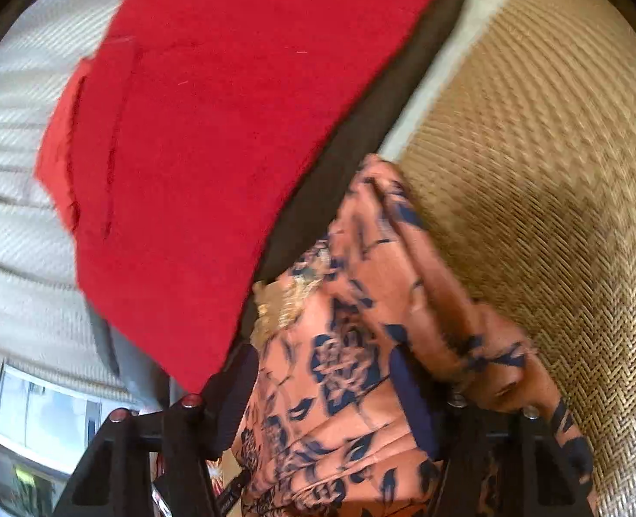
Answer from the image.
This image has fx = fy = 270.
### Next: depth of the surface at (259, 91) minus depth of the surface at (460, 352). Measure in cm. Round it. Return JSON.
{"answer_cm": 11}

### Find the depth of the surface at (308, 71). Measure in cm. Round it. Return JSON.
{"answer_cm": 19}

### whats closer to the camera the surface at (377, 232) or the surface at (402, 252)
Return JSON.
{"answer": "surface at (402, 252)"}

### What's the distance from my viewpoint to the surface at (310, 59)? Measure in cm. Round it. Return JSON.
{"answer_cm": 18}

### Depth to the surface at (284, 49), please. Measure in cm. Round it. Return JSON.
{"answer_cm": 18}

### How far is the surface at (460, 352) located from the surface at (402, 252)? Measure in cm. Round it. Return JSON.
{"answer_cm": 6}

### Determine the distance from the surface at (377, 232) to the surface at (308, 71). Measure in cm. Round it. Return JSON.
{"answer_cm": 16}

